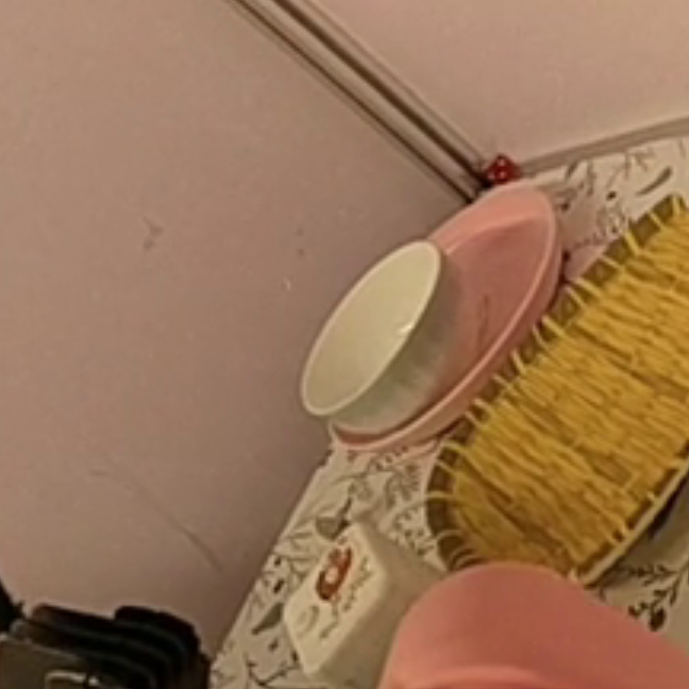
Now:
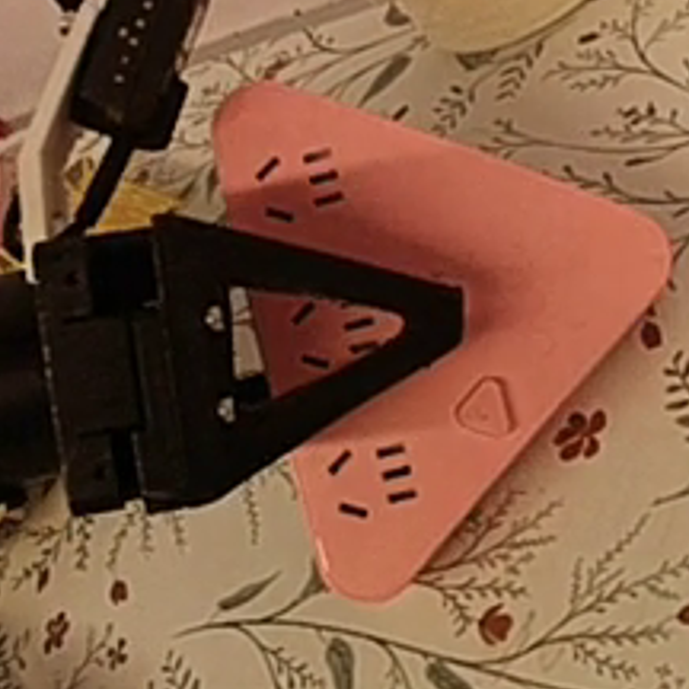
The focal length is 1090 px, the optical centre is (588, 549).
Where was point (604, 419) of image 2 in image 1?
out of view
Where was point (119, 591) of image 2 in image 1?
out of view
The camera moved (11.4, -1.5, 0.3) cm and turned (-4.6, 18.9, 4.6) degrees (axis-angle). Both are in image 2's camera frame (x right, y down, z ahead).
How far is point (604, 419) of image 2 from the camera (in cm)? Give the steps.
Same point in image 1: out of view, so can't triangulate
Depth ≈ 31.4 cm
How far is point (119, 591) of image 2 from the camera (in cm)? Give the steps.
Same point in image 1: out of view, so can't triangulate
Depth ≈ 38.8 cm
